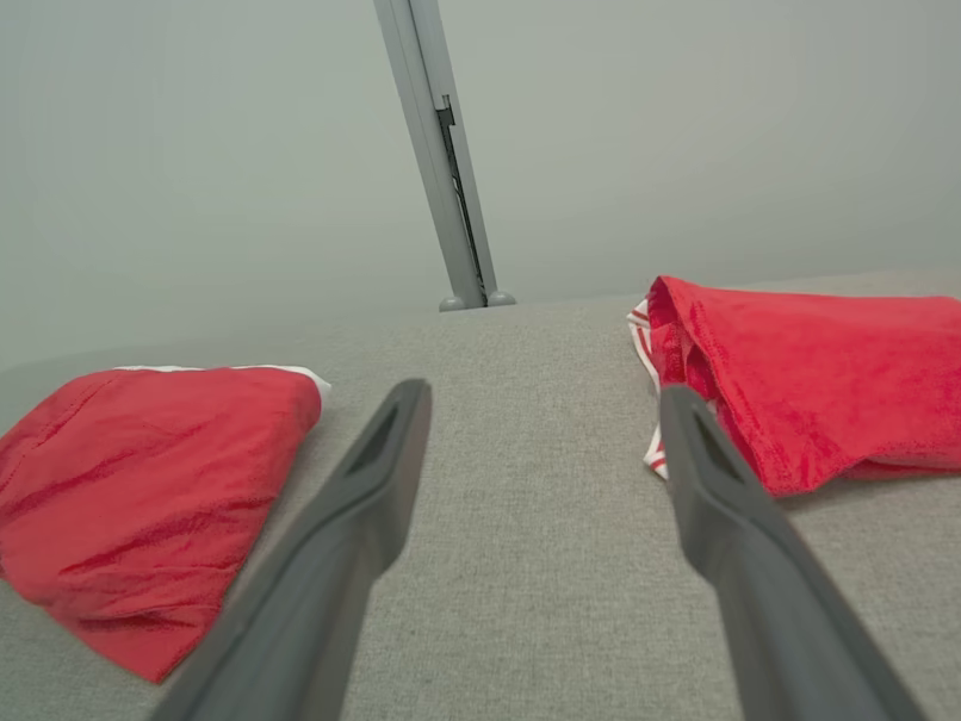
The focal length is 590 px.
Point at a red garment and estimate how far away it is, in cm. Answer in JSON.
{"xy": [116, 496], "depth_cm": 29.2}
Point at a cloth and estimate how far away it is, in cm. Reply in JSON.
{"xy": [868, 389], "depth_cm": 28.7}
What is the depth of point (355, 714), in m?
0.228
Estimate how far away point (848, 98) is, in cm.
64.3
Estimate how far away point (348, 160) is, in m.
0.741
